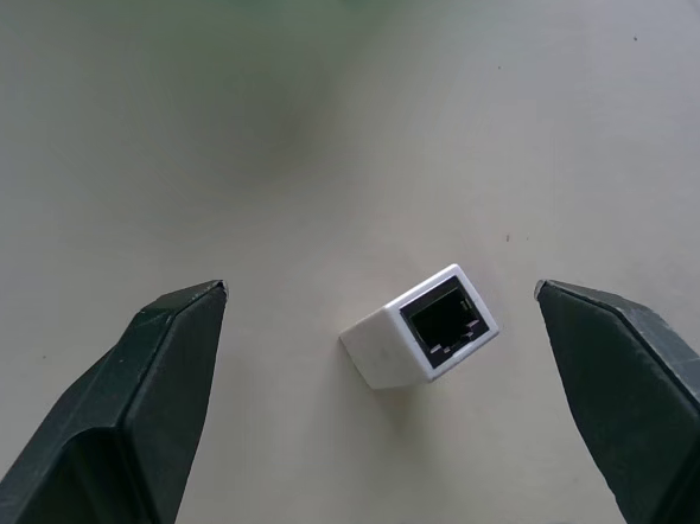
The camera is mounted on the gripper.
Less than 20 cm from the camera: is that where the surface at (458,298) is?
Yes.
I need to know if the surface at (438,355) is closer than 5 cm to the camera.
No.
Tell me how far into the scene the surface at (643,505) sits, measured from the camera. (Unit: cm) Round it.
7 cm.
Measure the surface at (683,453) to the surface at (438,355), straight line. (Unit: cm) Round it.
5 cm.
